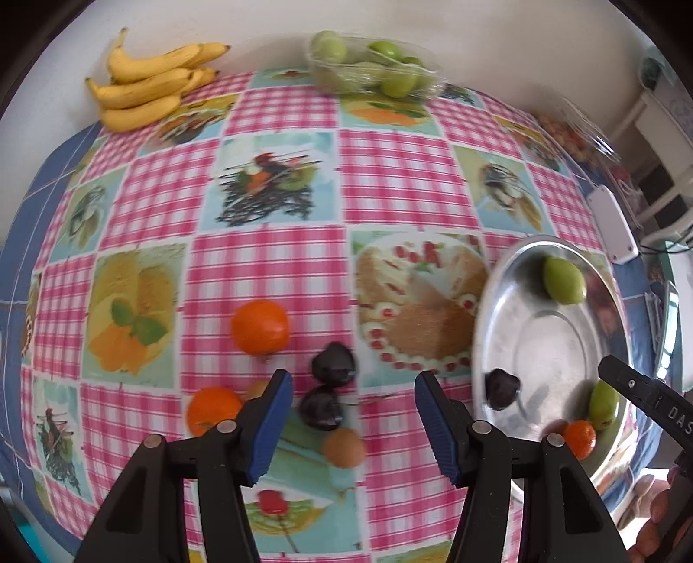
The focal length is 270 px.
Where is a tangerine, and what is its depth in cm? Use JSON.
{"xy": [258, 323], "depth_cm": 13.8}
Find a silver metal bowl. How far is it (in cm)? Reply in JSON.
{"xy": [552, 344], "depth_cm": 18.9}
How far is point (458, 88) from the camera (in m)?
0.30
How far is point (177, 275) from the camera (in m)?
0.17
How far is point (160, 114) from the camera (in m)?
0.22
